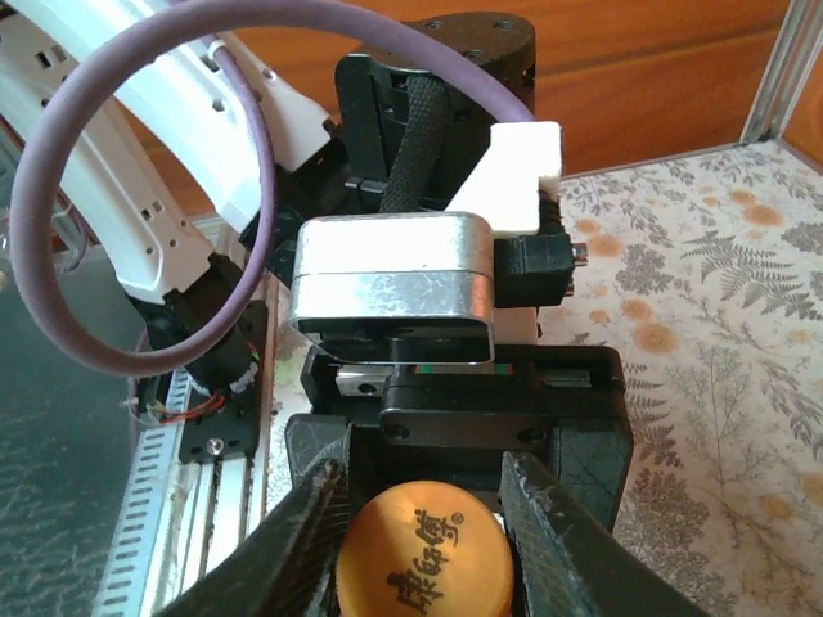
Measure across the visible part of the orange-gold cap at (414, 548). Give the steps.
Real size ≈ 2.7 cm
Opposite edges: (341, 548), (508, 548)
Apparent size = 508 - 341 = 167 px
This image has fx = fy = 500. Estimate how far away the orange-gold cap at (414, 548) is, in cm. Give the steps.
Distance = focal length * real size / apparent size = 500 * 2.7 / 167 = 8.1 cm
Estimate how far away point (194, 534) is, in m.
0.41
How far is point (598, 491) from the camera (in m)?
0.13
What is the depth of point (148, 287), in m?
0.38
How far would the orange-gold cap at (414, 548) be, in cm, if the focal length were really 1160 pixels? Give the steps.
Distance = focal length * real size / apparent size = 1160 * 2.7 / 167 = 18.8 cm
